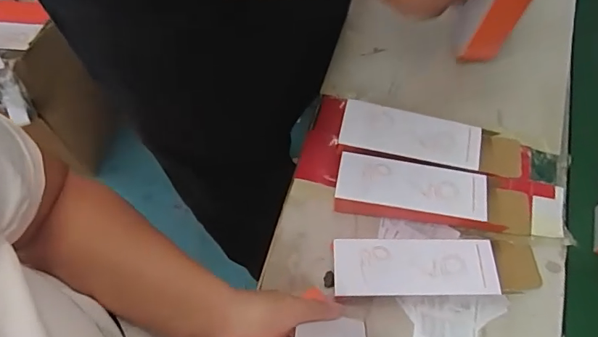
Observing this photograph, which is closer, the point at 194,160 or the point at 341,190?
the point at 341,190

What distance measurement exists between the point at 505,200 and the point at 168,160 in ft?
1.530

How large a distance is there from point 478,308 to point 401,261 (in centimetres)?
11.5

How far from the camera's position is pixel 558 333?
1.669 feet

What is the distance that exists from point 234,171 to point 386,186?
0.808 ft

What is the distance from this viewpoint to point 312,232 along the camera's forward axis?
573mm

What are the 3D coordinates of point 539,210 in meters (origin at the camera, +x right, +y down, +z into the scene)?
(0.305, 0.053, 0.578)

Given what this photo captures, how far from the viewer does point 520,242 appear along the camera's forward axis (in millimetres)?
552

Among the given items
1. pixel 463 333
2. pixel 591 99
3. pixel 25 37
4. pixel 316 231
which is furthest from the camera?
pixel 25 37

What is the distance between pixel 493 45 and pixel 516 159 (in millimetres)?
167

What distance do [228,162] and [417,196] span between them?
28.5 cm

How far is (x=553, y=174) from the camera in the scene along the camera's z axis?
60.3cm

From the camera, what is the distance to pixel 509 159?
0.613 m

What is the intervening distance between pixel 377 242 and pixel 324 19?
0.286 meters

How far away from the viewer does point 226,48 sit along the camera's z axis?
561mm

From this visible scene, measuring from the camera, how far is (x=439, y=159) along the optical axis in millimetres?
559

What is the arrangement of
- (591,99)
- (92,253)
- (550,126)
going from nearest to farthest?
(92,253) → (550,126) → (591,99)

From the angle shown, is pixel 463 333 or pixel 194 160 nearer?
pixel 463 333

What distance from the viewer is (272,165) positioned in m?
0.689

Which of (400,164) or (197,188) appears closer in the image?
(400,164)

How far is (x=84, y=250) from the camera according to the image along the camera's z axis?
33.8 cm

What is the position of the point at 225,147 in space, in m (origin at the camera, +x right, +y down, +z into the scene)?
(-0.108, -0.031, 0.667)

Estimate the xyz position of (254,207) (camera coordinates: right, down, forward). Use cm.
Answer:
(-7.1, 6.1, 72.1)
